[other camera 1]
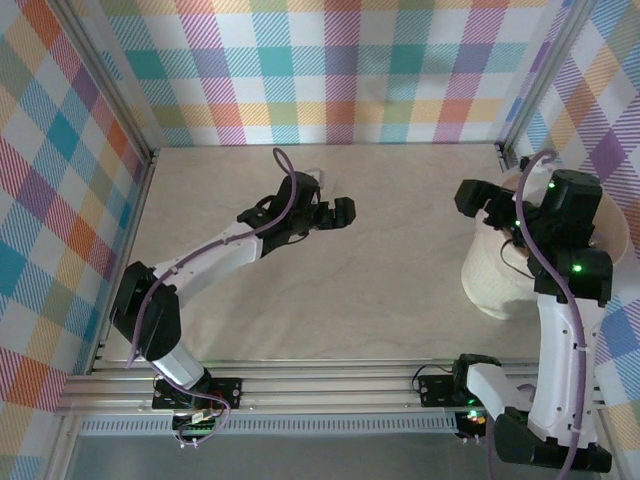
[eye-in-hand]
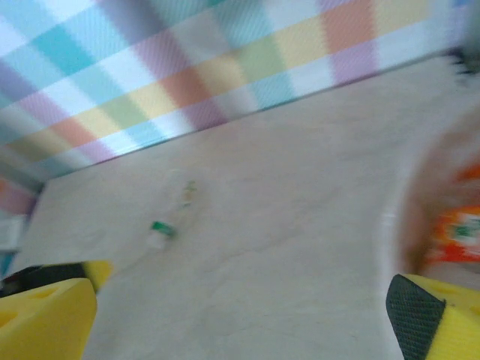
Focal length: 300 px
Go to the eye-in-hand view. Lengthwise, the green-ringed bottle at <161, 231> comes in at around 0.184 metres.
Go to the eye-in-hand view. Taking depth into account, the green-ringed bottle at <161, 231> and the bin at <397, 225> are 0.483 metres apart.
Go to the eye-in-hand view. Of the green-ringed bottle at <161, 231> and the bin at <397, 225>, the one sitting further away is the green-ringed bottle.
